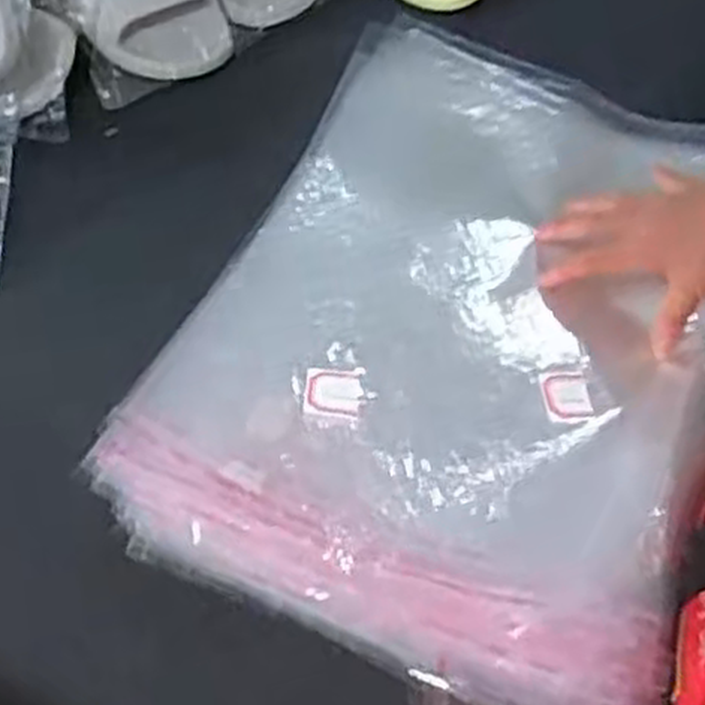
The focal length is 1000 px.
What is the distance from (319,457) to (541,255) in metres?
0.215

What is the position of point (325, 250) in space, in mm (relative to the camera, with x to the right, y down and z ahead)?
(-18, -70, 678)

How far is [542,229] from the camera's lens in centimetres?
69.2

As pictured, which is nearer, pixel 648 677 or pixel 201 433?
pixel 648 677

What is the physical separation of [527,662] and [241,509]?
6.80 inches

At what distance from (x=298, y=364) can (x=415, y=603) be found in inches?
6.65

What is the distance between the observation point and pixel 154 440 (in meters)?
0.587

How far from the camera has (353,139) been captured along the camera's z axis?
0.718m

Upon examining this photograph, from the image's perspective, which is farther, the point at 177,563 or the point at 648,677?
the point at 177,563

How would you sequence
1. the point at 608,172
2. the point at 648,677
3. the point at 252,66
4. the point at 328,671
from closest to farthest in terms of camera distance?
the point at 648,677 < the point at 328,671 < the point at 608,172 < the point at 252,66

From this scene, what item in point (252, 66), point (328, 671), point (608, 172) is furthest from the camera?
point (252, 66)

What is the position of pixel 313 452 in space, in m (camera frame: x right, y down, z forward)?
(-0.023, 0.058, 0.595)

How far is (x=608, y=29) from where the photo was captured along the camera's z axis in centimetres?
92.2

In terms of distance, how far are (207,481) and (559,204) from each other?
31.8 centimetres

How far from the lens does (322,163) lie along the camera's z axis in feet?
2.319

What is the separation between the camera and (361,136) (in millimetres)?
719

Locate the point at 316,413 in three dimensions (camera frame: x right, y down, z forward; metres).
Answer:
(-0.021, 0.036, 0.603)

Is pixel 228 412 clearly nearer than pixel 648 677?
No

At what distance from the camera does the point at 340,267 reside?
67.4 cm

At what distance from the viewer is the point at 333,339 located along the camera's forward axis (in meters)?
0.642

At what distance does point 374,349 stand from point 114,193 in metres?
0.287

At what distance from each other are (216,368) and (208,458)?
0.209 feet

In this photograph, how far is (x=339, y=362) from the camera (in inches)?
24.98
